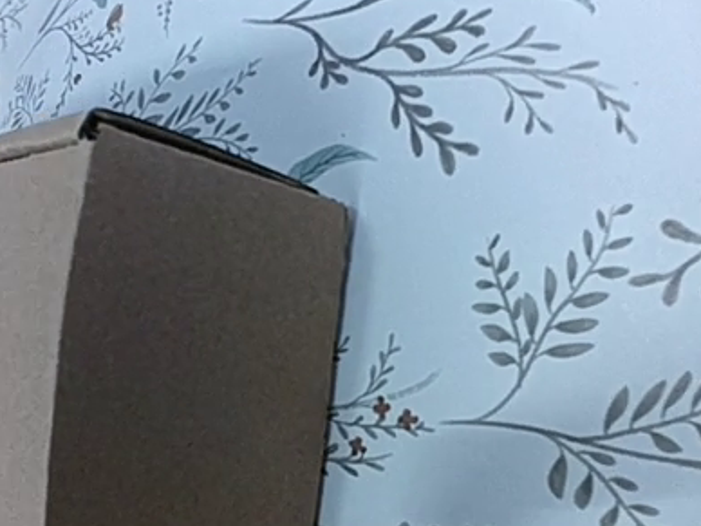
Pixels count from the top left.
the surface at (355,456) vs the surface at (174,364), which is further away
I'd go with the surface at (355,456).
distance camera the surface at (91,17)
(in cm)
Somewhere near 23.5 centimeters.
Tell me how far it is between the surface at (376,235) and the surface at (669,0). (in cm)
Roughly 7.5 centimeters.
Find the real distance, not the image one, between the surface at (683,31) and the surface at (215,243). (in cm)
They're about 9.1 centimeters apart.
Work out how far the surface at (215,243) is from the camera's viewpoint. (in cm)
It's 10.2 centimeters away.
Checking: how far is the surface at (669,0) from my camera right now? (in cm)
Its depth is about 9.6 centimeters.
